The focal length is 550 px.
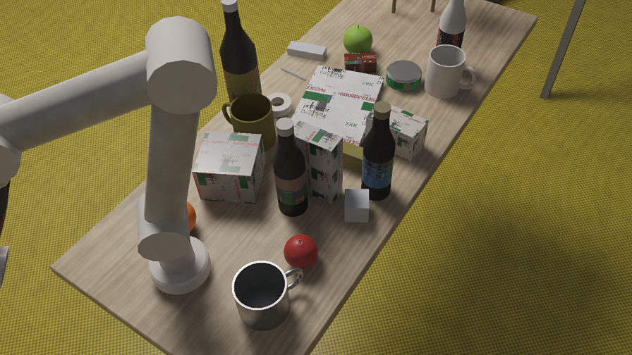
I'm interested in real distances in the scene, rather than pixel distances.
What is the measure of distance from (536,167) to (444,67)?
1.269 m

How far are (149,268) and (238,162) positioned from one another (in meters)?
0.259

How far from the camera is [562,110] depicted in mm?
2529

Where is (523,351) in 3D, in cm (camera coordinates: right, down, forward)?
(68.0, 57.4, 181.0)

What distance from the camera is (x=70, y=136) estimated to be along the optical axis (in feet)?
8.270

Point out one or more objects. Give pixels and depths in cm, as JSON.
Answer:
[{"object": "cube", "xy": [356, 206], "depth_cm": 105.2}, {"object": "block", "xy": [307, 51], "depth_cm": 140.4}, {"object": "box", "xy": [360, 62], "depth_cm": 135.2}]

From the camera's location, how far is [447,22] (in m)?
1.262

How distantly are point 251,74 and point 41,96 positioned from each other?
53.6 centimetres

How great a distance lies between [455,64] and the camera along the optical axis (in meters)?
1.308

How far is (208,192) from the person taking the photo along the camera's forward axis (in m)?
1.110

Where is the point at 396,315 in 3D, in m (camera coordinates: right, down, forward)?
(0.277, 0.478, 1.907)

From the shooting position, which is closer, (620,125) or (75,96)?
(75,96)

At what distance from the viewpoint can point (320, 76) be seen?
134.3 centimetres

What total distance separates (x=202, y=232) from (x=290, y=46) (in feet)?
1.898

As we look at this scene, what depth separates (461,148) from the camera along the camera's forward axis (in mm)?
2396

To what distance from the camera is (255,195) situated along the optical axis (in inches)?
43.67

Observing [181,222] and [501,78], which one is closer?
[181,222]

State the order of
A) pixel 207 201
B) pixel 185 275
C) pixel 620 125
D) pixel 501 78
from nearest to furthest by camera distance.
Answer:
pixel 185 275 → pixel 207 201 → pixel 620 125 → pixel 501 78
